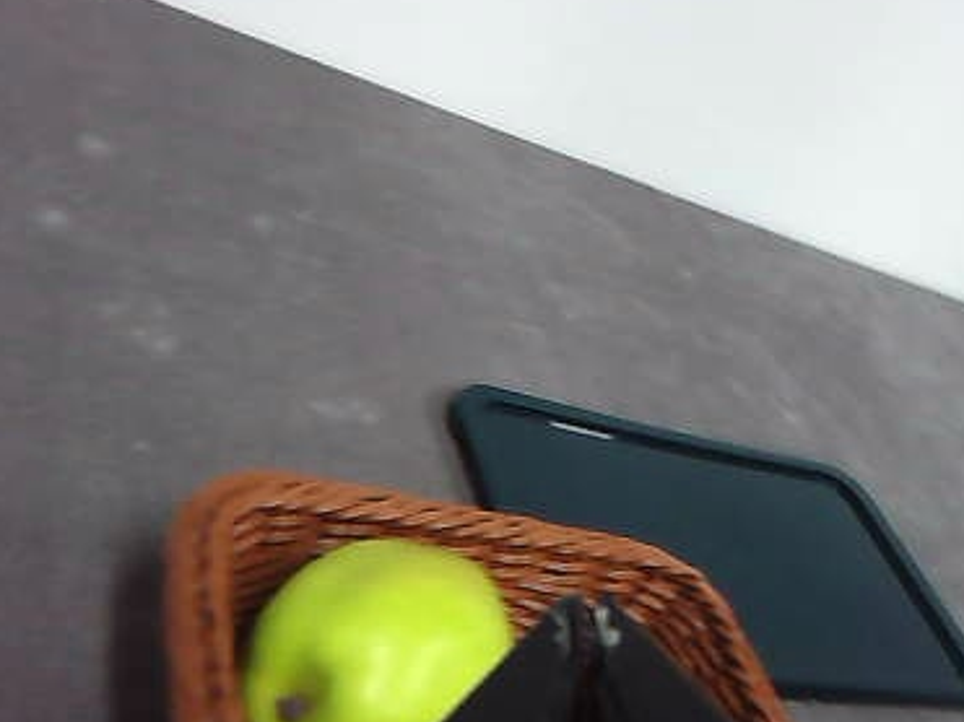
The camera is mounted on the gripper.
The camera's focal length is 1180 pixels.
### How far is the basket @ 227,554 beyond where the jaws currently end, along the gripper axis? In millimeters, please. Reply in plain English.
The approach-axis offset between the TCP and the basket @ 227,554 is 161 millimeters.

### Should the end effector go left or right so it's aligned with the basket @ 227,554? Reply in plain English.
With the gripper as reference, the basket @ 227,554 sits to the left.

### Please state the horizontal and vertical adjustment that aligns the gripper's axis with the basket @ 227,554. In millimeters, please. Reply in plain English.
The sideways and vertical offset from the gripper's axis to the basket @ 227,554 is 94 millimeters to the left and 75 millimeters down.

